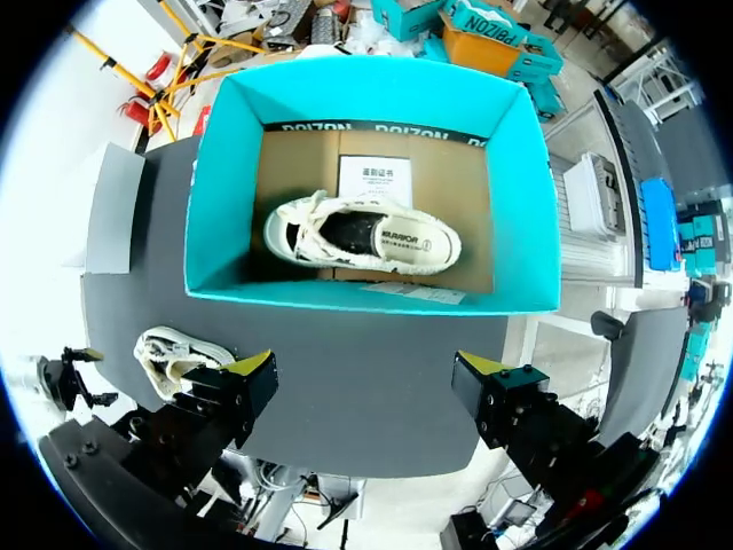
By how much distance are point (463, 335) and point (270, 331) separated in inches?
12.05

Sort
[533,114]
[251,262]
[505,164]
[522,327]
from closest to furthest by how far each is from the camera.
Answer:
[533,114] < [505,164] < [251,262] < [522,327]

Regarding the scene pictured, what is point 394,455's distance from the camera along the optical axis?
1.172 ft

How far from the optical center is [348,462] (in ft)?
1.18

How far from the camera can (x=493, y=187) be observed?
33.4 cm

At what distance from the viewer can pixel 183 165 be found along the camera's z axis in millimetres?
358

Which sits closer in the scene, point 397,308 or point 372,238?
point 397,308

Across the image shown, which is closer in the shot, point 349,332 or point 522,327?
point 349,332

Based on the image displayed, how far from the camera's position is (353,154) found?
1.150 ft

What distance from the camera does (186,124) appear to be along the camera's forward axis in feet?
3.78

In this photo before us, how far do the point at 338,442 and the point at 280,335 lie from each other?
0.747 feet

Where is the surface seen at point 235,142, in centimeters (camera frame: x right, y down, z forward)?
(-18.4, -18.1, 26.6)

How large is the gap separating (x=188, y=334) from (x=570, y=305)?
1666 millimetres

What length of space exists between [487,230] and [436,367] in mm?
231

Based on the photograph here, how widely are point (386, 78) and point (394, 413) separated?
49.5 cm

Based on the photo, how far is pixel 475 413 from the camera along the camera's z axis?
81 millimetres

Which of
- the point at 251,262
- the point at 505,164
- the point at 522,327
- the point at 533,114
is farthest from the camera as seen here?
the point at 522,327

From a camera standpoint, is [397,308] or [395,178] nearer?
[397,308]

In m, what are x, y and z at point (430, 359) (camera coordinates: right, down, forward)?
(0.100, 0.137, 0.354)

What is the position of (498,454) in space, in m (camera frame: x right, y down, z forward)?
(0.873, 1.206, 1.071)

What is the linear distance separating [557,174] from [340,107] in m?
1.41

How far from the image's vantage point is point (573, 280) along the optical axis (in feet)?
3.32

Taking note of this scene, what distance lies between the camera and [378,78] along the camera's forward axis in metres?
0.23
